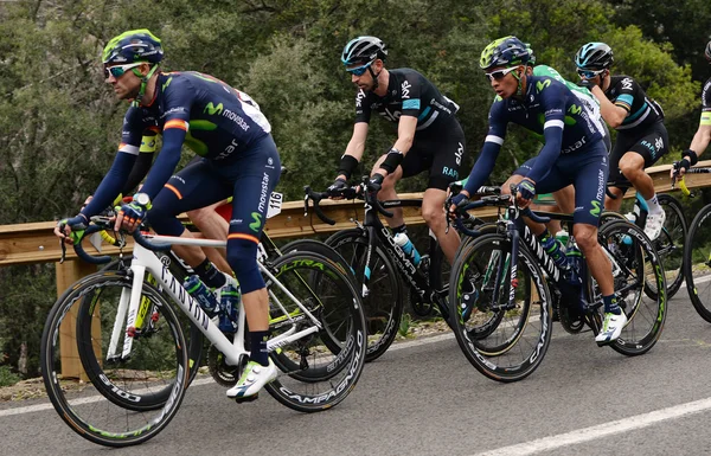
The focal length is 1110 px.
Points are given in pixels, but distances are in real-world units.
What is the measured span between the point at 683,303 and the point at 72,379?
567 cm

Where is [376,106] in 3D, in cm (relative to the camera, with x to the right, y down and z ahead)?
(16, -94, 855)

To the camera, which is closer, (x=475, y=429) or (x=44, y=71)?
(x=475, y=429)

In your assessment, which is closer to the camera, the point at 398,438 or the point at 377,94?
the point at 398,438

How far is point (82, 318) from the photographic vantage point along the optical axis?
5785mm

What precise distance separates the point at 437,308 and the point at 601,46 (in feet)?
9.85

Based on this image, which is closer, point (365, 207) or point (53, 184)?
point (365, 207)

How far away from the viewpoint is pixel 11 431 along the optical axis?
642 centimetres

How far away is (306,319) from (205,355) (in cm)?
66

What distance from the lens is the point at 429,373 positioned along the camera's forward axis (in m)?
7.67

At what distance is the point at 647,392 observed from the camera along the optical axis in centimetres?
668

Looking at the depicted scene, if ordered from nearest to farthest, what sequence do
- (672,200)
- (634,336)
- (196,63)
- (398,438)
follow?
(398,438) < (634,336) < (672,200) < (196,63)

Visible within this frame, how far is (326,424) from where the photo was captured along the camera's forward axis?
6.30 m

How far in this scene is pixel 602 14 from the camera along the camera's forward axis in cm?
3888

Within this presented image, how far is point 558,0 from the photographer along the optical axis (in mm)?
38156

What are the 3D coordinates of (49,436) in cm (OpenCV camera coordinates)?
(-172, 117, 625)

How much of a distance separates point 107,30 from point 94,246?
2562 centimetres

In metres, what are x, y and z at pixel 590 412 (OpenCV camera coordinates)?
(1.32, 1.04, 6.24)

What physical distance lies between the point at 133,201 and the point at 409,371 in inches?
112

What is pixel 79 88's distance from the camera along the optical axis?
32312 mm

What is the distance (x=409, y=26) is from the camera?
32125 mm

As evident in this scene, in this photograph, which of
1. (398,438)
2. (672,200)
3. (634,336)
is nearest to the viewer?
(398,438)

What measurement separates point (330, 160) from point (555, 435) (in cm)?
2283
